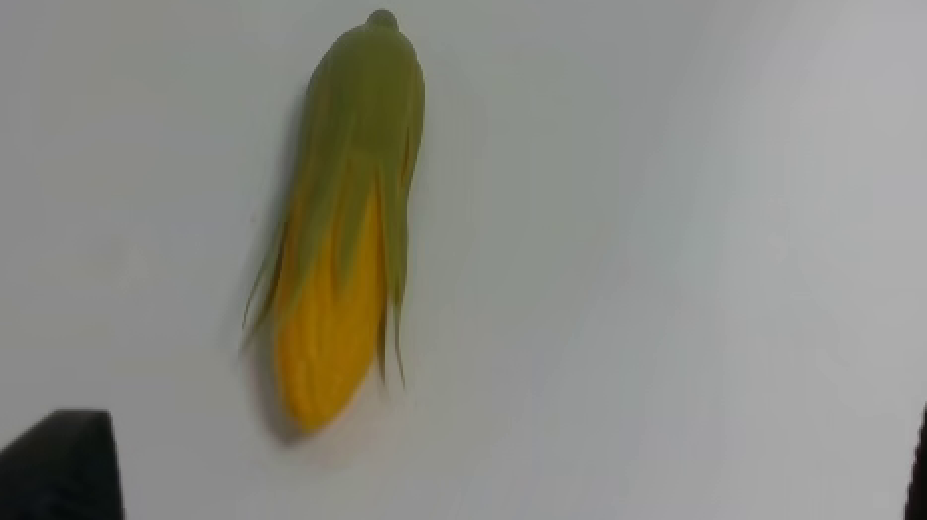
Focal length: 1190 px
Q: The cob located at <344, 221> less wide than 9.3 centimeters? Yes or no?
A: Yes
